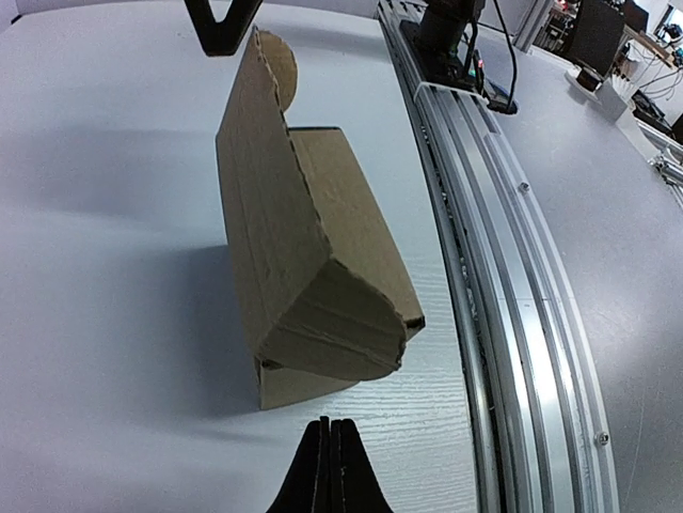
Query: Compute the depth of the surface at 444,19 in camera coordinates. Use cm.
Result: 41.0 centimetres
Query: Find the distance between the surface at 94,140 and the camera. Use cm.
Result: 28.0 centimetres
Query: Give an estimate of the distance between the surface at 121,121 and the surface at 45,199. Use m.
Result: 0.109 metres
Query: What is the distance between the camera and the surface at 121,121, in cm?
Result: 29.9 centimetres
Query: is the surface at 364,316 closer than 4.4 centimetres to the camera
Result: no
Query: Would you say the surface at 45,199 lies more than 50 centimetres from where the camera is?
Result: no
